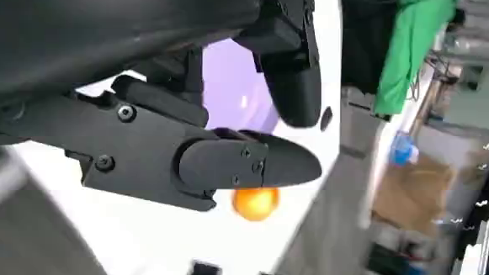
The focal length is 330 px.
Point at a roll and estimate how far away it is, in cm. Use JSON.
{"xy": [257, 202], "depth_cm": 45.2}
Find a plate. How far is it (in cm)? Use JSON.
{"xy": [236, 87], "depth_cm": 39.9}
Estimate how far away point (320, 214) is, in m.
3.26
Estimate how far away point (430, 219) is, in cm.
120.6
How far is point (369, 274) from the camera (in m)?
5.50
